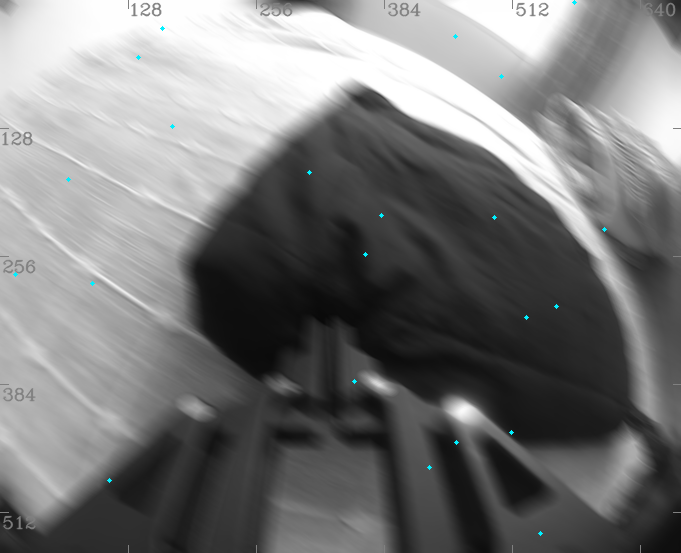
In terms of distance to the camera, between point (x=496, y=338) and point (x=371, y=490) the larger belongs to point (x=496, y=338).
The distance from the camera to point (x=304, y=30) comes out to 0.524 m.
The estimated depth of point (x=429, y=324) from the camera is 0.132 m.
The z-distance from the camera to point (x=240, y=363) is 0.117 m.
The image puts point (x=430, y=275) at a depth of 0.147 m.
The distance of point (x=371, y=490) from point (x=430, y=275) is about 0.123 m.
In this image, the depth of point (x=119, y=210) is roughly 0.132 m.
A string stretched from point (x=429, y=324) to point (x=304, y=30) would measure 0.811 m.
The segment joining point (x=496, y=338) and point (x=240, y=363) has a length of 0.137 m.
